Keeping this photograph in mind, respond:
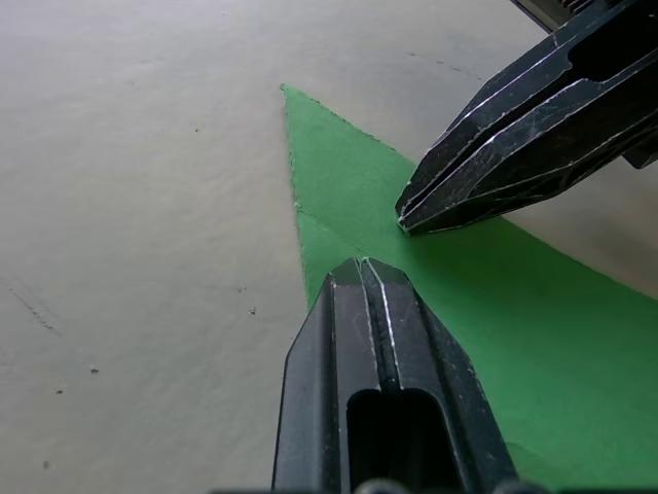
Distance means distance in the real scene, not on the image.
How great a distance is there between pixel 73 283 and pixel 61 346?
15 mm

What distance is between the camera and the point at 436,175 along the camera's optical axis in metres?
0.101

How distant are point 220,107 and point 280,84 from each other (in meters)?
0.023

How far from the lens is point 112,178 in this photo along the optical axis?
109 mm

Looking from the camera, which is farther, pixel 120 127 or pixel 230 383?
pixel 120 127

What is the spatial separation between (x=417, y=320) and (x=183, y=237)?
0.207 feet

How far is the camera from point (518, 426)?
0.284 feet

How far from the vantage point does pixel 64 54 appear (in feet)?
0.440

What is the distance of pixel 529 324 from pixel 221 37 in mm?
144

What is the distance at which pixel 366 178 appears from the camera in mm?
119

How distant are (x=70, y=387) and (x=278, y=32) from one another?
0.460 ft

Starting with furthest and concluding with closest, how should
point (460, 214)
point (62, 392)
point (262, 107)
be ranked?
point (262, 107)
point (460, 214)
point (62, 392)

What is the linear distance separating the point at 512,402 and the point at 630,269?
62 mm

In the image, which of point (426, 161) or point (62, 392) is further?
point (426, 161)

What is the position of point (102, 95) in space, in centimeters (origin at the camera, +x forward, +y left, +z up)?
(12.6, 7.1, 4.7)

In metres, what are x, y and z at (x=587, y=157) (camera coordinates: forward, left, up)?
(0.087, -0.056, 0.019)

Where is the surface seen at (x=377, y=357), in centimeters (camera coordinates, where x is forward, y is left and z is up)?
(6.2, -0.8, -1.7)

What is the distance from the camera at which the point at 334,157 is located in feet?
0.400

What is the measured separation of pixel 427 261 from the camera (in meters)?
0.106

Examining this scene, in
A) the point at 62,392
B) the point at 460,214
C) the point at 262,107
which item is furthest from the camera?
the point at 262,107

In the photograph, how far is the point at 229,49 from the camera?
148mm

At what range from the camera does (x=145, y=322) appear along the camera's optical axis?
8.9 cm

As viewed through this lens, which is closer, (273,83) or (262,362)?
(262,362)
